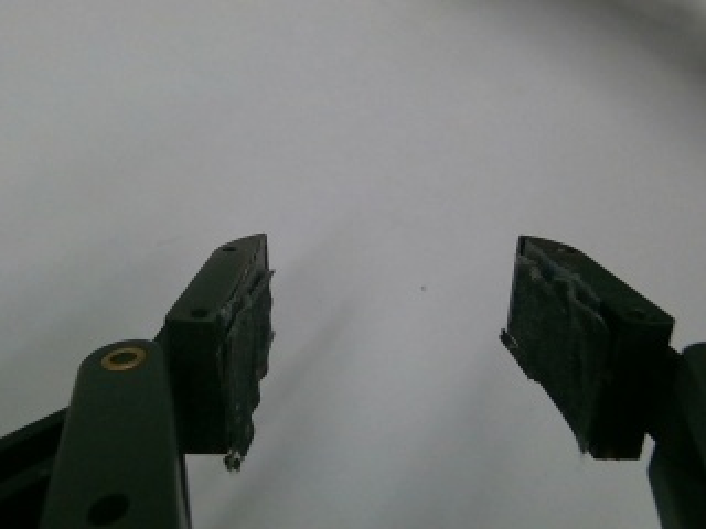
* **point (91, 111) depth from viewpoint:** 18 cm.
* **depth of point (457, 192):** 20 cm.
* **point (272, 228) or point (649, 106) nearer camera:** Point (272, 228).
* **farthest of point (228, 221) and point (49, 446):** Point (228, 221).
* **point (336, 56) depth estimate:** 22 cm.
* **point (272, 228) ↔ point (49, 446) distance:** 11 cm.
